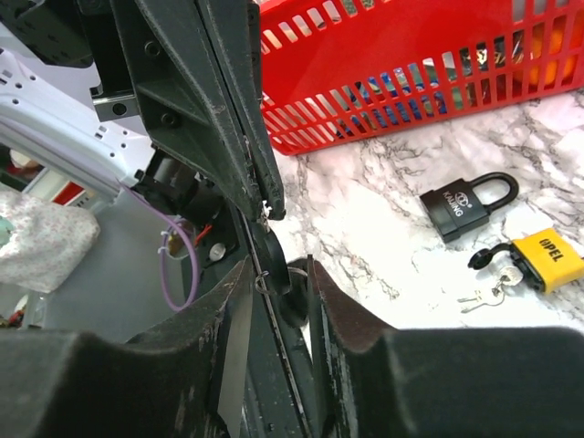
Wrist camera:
**Question:** Which appears later when sweeping across the photo from right to left, the yellow OPEL padlock at 548,264 or the black padlock at 454,210?
**Answer:** the black padlock

**Question:** If the camera image is displayed rotated a half-turn, which side, left or right, would the yellow OPEL padlock at 548,264 be on relative to the black padlock at 454,210?
**Answer:** left

